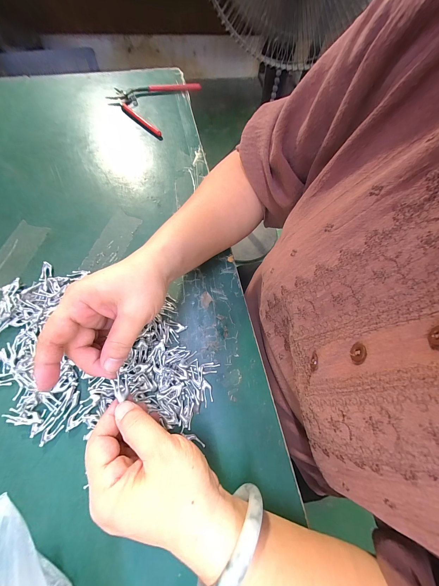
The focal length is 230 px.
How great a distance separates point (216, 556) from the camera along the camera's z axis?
135mm

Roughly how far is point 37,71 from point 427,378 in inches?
79.48

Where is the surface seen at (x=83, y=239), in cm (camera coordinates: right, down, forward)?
(-18.3, -7.2, 30.3)

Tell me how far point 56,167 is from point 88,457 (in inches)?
15.52

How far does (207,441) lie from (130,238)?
0.261 meters

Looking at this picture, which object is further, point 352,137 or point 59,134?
point 59,134

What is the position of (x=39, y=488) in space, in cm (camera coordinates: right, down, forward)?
(-16.4, 17.8, 20.5)

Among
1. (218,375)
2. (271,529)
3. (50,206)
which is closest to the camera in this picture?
(271,529)

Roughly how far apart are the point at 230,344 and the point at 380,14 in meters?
0.275

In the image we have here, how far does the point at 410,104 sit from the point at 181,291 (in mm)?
247

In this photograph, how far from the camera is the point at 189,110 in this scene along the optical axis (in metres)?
0.412

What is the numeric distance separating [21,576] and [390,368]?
0.798ft

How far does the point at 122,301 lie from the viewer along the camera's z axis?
17.8 centimetres

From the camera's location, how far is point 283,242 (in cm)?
22.1

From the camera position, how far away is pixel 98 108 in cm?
39.9

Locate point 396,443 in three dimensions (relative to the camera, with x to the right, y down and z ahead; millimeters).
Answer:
(101, 86, 128)

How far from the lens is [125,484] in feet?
0.474

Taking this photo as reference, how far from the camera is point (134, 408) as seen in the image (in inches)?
7.01

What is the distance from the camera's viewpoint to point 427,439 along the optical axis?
0.116 metres

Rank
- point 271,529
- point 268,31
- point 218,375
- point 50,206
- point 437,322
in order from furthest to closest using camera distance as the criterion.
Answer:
1. point 268,31
2. point 50,206
3. point 218,375
4. point 271,529
5. point 437,322

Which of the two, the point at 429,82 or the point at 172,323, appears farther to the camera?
the point at 172,323

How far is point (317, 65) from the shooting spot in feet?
0.596
